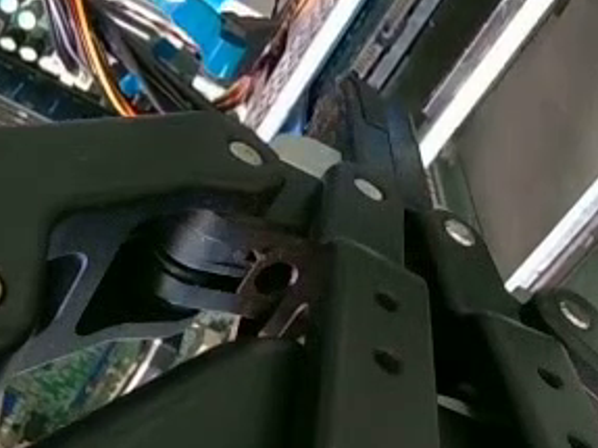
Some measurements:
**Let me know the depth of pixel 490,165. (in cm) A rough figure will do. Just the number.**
33

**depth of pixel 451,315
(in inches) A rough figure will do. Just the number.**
4

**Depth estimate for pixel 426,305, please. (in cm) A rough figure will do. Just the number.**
10

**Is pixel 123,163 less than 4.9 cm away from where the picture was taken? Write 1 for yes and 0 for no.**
0

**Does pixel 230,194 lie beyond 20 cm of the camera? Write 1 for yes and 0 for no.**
0

